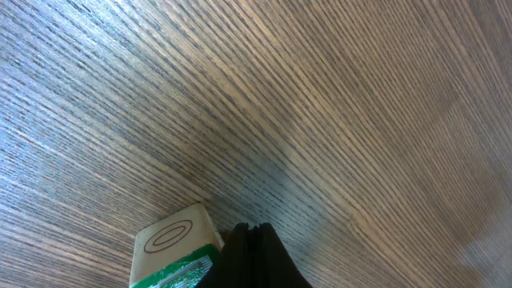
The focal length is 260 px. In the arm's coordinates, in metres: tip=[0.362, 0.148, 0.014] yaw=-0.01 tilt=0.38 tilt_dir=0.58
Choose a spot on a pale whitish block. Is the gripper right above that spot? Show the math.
Pale whitish block: at (168, 240)
Where the gripper would land: (235, 203)
Offset right in the picture: about -0.030 m
Offset up in the picture: about -0.002 m
Picture right, in the arm's axes = (cos(yaw), sin(yaw)) = (cos(-0.01), sin(-0.01)) = (1.000, -0.010)
Picture up, in the arm's axes = (-sin(yaw), cos(yaw)) = (0.010, 1.000)
Move = offset right * picture right + offset up * picture up = -0.030 * (1.000, -0.010) + (-0.002) * (0.010, 1.000) = (-0.030, -0.002) m
New position = tip + move = (0.362, 0.148) + (-0.030, -0.002) = (0.332, 0.146) m
Distance to move = sqrt((-0.030)^2 + (-0.002)^2) = 0.030 m
Lined up (within 0.02 m)? 0.030 >= 0.02, so no
